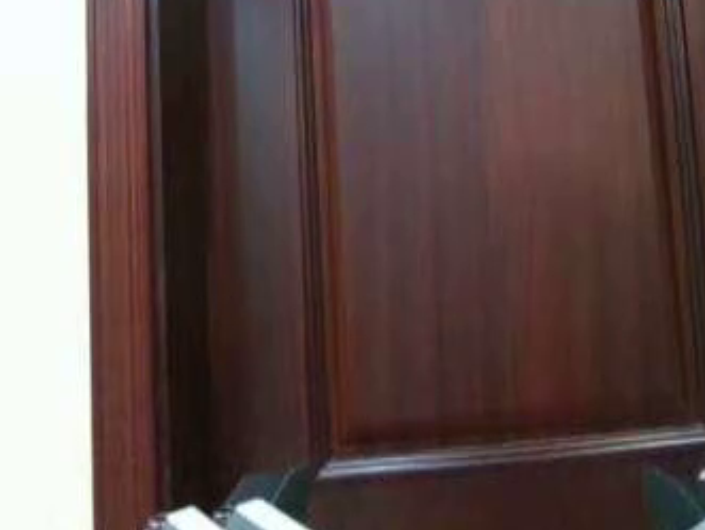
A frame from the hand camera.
From the viewpoint of this photo, the door at x=499, y=160 is 0.780 m away.
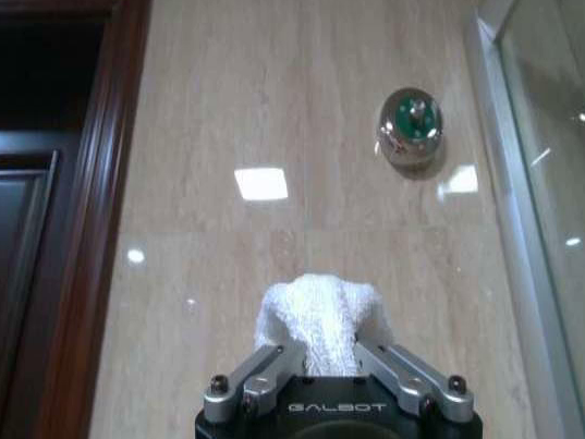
From the viewpoint of this photo, the white towel at x=320, y=318 is 0.172 m away.
